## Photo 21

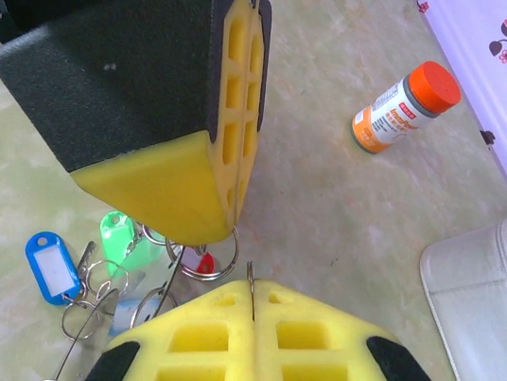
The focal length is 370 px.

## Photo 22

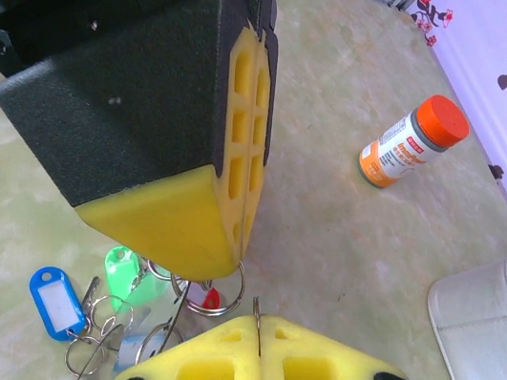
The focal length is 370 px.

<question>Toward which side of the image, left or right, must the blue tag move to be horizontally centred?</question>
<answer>Right.</answer>
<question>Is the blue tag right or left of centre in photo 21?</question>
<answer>Left.</answer>
